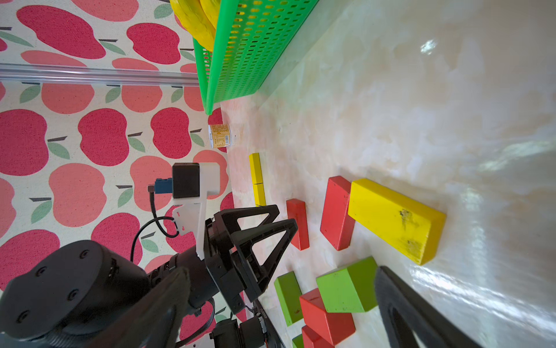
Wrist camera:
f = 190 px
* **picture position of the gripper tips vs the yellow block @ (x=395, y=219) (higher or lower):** lower
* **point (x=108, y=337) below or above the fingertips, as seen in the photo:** below
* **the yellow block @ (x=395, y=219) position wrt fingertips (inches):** right by 3.0, up by 0.1 and forward by 1.5
